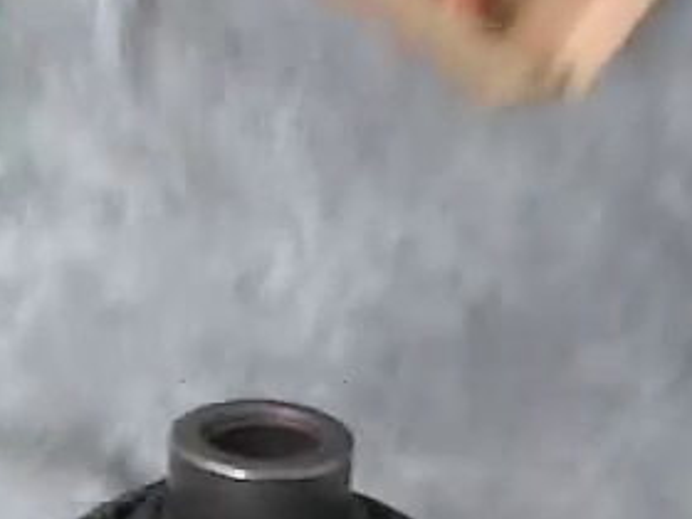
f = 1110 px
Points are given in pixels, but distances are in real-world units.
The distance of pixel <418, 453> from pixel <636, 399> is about 3.5 centimetres.
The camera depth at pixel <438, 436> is 17.1 centimetres.
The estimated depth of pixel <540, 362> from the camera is 17.2 centimetres.
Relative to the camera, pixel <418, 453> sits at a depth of 17.1 centimetres.
